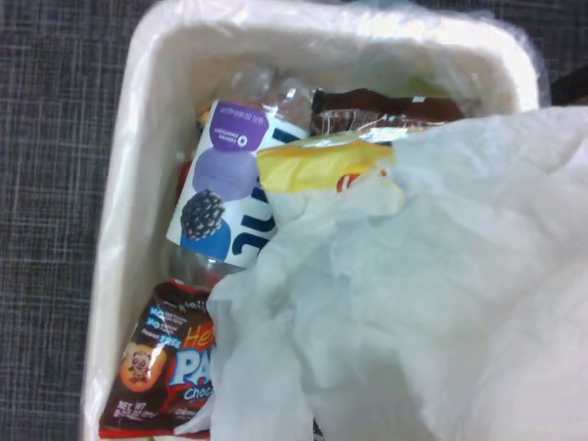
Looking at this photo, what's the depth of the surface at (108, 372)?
33.0cm
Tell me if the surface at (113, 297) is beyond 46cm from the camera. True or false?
false
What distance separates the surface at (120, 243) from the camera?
33.1cm
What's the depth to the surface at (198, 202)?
37.4cm
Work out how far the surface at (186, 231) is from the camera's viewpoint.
37.3cm
